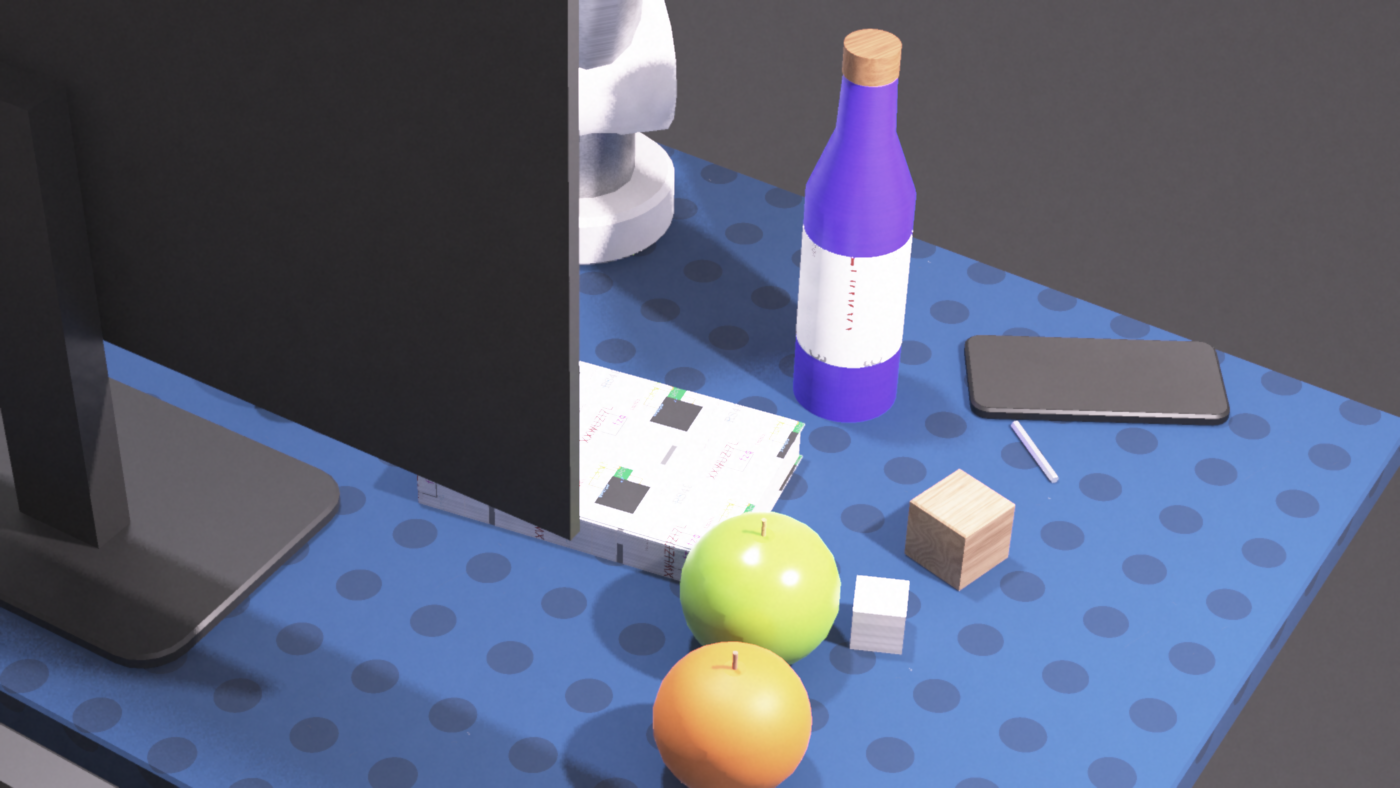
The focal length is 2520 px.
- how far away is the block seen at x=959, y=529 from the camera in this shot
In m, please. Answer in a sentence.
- The camera is 1.31 m from the block seen at x=959, y=529.
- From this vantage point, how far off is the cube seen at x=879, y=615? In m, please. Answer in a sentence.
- The depth is 1.28 m.
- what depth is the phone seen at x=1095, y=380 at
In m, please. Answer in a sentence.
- The depth is 1.46 m.
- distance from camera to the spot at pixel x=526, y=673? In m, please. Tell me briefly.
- About 1.27 m.
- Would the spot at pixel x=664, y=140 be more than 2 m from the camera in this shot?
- Yes.
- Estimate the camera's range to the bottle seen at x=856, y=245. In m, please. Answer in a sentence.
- The depth is 1.36 m.
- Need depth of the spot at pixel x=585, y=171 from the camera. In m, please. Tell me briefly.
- Close to 1.53 m.
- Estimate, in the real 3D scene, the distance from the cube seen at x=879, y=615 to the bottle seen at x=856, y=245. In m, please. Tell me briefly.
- Roughly 0.21 m in a straight line.
